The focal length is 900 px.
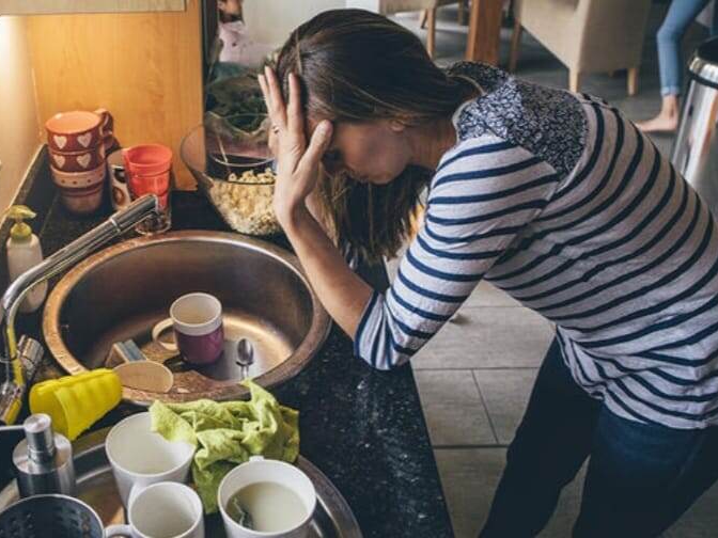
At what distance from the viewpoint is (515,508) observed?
1.65 metres

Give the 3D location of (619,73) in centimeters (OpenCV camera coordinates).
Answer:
(135, -102, 469)

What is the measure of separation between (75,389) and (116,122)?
708 millimetres

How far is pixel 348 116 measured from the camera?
3.39 feet

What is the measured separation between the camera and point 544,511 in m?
1.65

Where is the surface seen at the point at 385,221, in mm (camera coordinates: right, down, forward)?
(38, -69, 1317)

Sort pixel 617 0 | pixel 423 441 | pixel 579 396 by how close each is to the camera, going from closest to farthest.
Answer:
pixel 423 441 → pixel 579 396 → pixel 617 0

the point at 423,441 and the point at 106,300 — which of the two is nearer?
the point at 423,441

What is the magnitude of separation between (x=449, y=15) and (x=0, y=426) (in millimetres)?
4862

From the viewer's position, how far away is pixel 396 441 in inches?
43.4

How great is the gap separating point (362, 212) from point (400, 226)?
62 millimetres

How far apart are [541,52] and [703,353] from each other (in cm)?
406

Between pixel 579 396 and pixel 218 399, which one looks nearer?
pixel 218 399

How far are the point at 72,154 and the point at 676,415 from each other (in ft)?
3.36

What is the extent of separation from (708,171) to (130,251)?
7.90 ft

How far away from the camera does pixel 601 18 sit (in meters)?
3.87

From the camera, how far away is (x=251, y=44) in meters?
2.15

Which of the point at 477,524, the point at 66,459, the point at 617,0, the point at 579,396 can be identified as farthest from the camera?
the point at 617,0

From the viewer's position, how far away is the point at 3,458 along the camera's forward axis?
1032 mm

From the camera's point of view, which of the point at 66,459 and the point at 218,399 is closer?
the point at 66,459

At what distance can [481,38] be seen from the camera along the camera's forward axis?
3.87 m

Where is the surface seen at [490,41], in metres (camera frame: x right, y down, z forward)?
(0.57, -0.98, 3.89)

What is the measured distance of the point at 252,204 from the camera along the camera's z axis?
4.95ft
